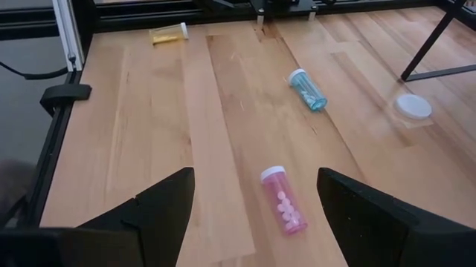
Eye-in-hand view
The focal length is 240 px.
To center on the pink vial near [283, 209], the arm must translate right.
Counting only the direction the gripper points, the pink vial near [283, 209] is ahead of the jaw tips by 99 millimeters.
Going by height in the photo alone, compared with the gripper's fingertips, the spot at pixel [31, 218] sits lower.
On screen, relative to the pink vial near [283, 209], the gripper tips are higher.
